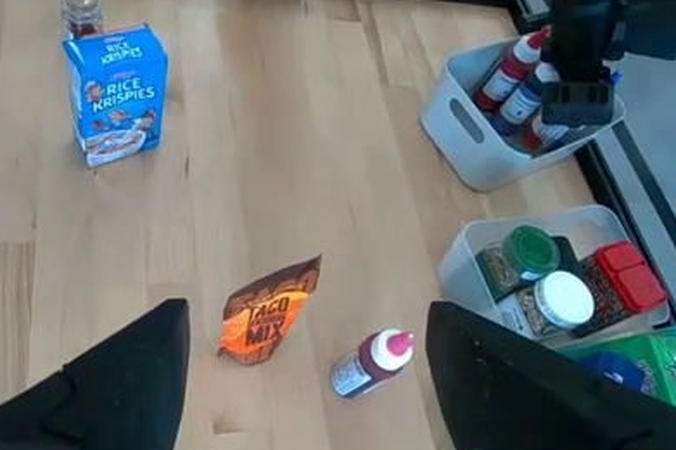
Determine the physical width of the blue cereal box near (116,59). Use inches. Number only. 3.1
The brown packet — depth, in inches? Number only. 16.2
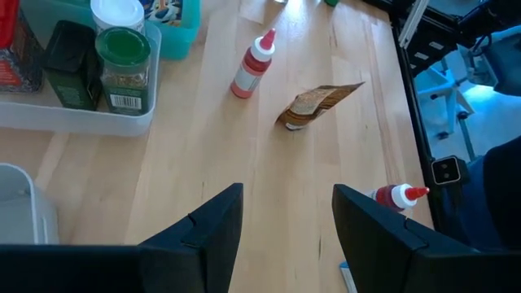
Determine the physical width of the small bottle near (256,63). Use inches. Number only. 1.2
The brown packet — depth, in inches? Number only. 13.6
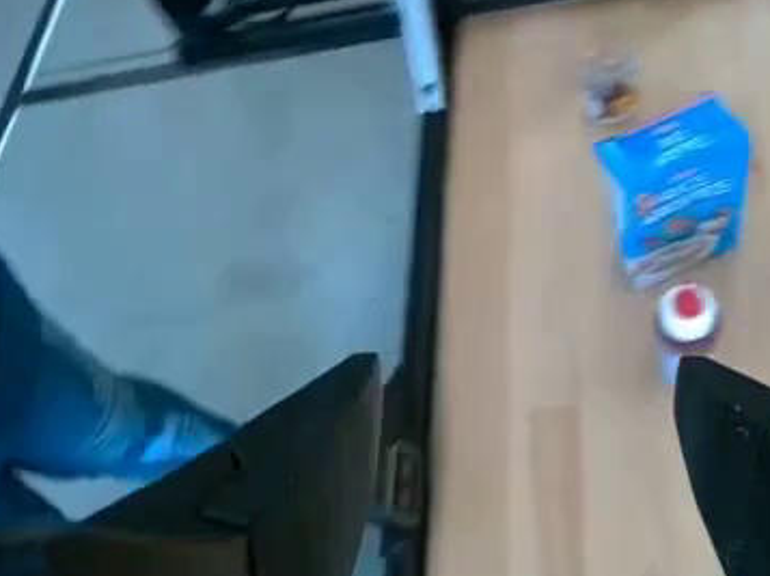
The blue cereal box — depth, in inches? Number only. 14.8
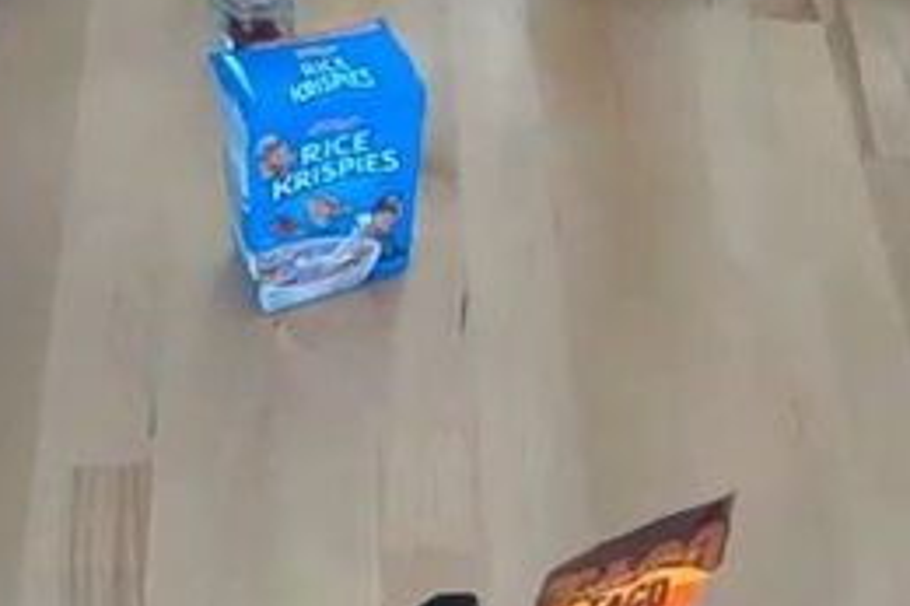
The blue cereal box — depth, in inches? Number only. 17.2
